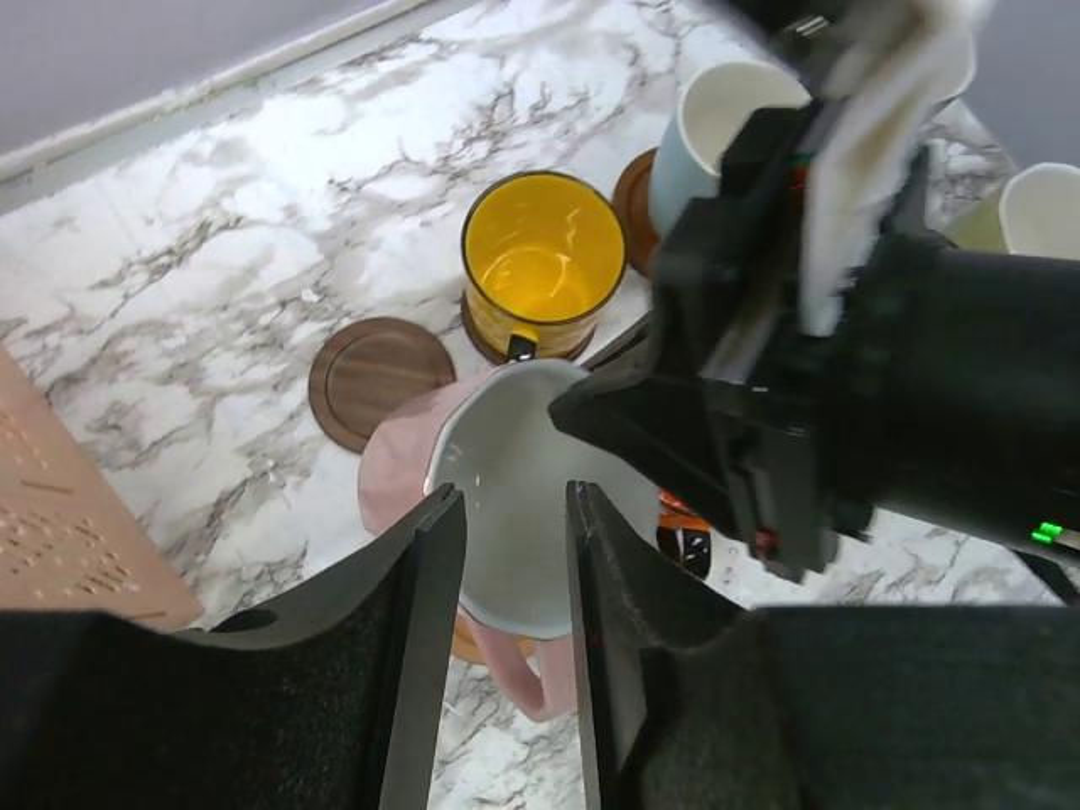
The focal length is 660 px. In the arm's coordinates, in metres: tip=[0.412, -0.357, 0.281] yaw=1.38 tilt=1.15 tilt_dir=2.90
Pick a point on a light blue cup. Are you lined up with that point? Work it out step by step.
Light blue cup: at (721, 97)
Where the gripper would land if lowered vertically: (496, 531)
Gap right in the picture ≈ 0.131 m
Gap up in the picture ≈ 0.260 m
Picture right, in the arm's axes = (cos(yaw), sin(yaw)) = (cos(1.38), sin(1.38)) = (0.190, 0.982)
Picture up, in the arm's axes = (-sin(yaw), cos(yaw)) = (-0.982, 0.190)
Move = gap right * picture right + gap up * picture up = 0.131 * (0.190, 0.982) + 0.260 * (-0.982, 0.190) = (-0.230, 0.178) m
Target = tip + move = (0.412, -0.357) + (-0.230, 0.178) = (0.182, -0.179) m
Distance to move = sqrt((-0.230)^2 + 0.178^2) = 0.291 m
Lined up (within 0.02 m)? 0.291 >= 0.02, so no
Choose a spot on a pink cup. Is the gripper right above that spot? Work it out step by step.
Pink cup: at (481, 434)
Where the gripper would land if lowered vertically: (496, 531)
Gap right in the picture ≈ -0.007 m
Gap up in the picture ≈ 0.030 m
Picture right, in the arm's axes = (cos(yaw), sin(yaw)) = (cos(1.38), sin(1.38)) = (0.190, 0.982)
Picture up, in the arm's axes = (-sin(yaw), cos(yaw)) = (-0.982, 0.190)
Move = gap right * picture right + gap up * picture up = -0.007 * (0.190, 0.982) + 0.030 * (-0.982, 0.190) = (-0.031, -0.001) m
Target = tip + move = (0.412, -0.357) + (-0.031, -0.001) = (0.381, -0.358) m
Distance to move = sqrt((-0.031)^2 + (-0.001)^2) = 0.031 m
Lined up (within 0.02 m)? 0.031 >= 0.02, so no
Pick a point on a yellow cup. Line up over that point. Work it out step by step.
Yellow cup: at (542, 235)
Where the gripper would land if lowered vertically: (496, 531)
Gap right in the picture ≈ 0.032 m
Gap up in the picture ≈ 0.197 m
Picture right, in the arm's axes = (cos(yaw), sin(yaw)) = (cos(1.38), sin(1.38)) = (0.190, 0.982)
Picture up, in the arm's axes = (-sin(yaw), cos(yaw)) = (-0.982, 0.190)
Move = gap right * picture right + gap up * picture up = 0.032 * (0.190, 0.982) + 0.197 * (-0.982, 0.190) = (-0.187, 0.069) m
Target = tip + move = (0.412, -0.357) + (-0.187, 0.069) = (0.225, -0.288) m
Distance to move = sqrt((-0.187)^2 + 0.069^2) = 0.199 m
Already lined up (within 0.02 m)? 0.199 >= 0.02, so no
